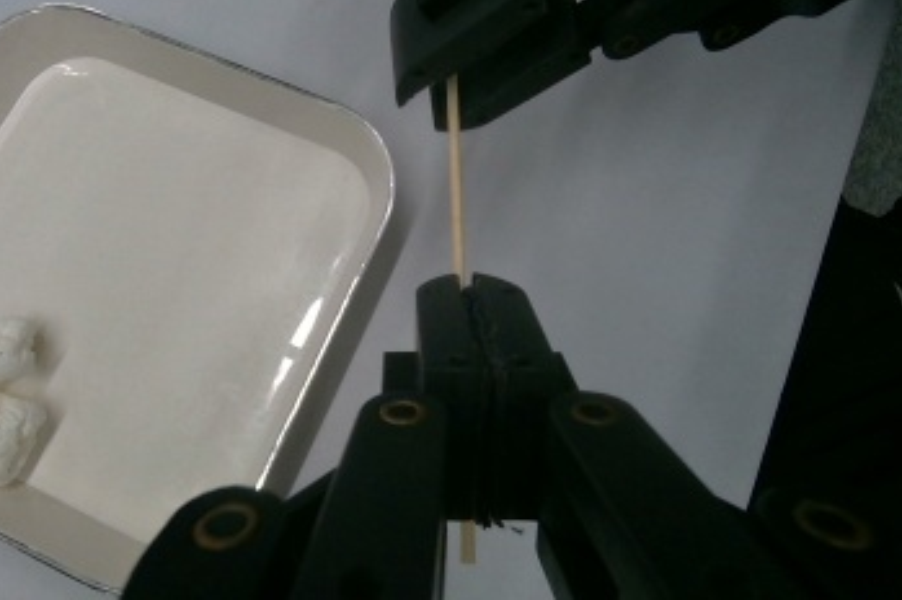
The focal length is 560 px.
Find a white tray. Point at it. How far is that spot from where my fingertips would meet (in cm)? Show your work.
Where the fingertips would meet: pixel (456, 327), depth ≈ 11.4 cm
White tray: pixel (127, 195), depth ≈ 18.8 cm
Ahead = object depth - fingertip depth = 18.8 - 11.4 = 7.4 cm
Right of the fingertips ≈ -10.4 cm
Down from the fingertips ≈ -3.9 cm
Straight-line distance = √(ahead² + right² + down²) = √(7.4² + (-10.4)² + (-3.9)²) = 13.3 cm
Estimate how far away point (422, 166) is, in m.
0.189
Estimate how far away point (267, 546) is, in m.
0.054
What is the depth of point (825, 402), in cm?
24.2
